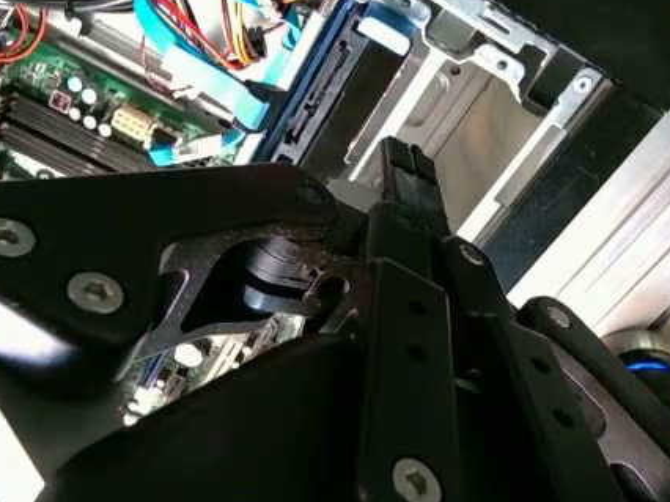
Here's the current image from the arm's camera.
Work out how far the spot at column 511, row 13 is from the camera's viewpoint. 168 mm.
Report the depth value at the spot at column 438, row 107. 354 mm.
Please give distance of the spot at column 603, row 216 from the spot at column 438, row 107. 133 mm.
